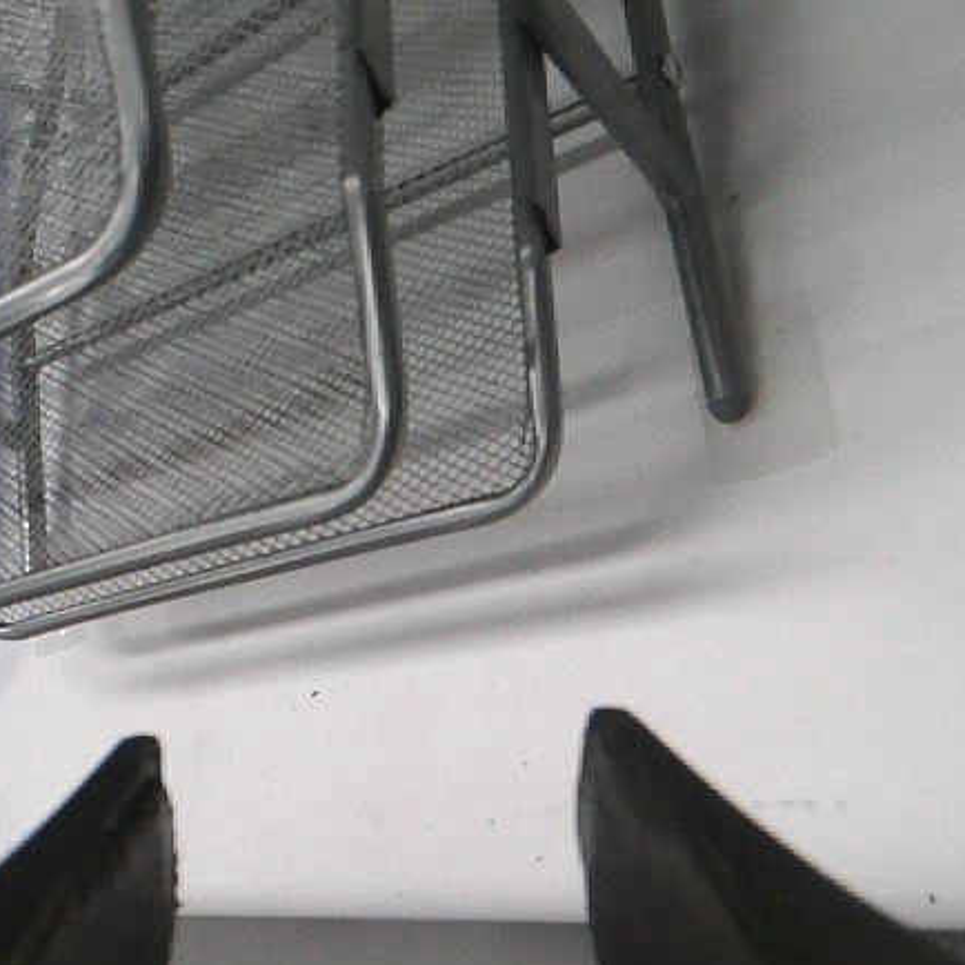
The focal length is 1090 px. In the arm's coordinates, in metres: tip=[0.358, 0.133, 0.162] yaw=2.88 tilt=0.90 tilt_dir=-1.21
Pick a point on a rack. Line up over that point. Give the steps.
Rack: at (367, 334)
Going straight down, the gripper lands at: (833, 841)
Offset right in the picture ≈ -0.033 m
Offset up in the picture ≈ 0.085 m
Picture right, in the arm's axes = (cos(yaw), sin(yaw)) = (cos(2.88), sin(2.88)) = (-0.966, 0.259)
Picture up, in the arm's axes = (-sin(yaw), cos(yaw)) = (-0.259, -0.966)
Move = offset right × picture right + offset up × picture up = -0.033 × (-0.966, 0.259) + 0.085 × (-0.259, -0.966) = (0.010, -0.091) m
Goal = tip + move = (0.358, 0.133) + (0.010, -0.091) = (0.368, 0.042) m
Length of the move = √(0.010² + (-0.091)²) = 0.092 m
Lined up before moving (within 0.02 m)? 0.092 ≥ 0.02, so no
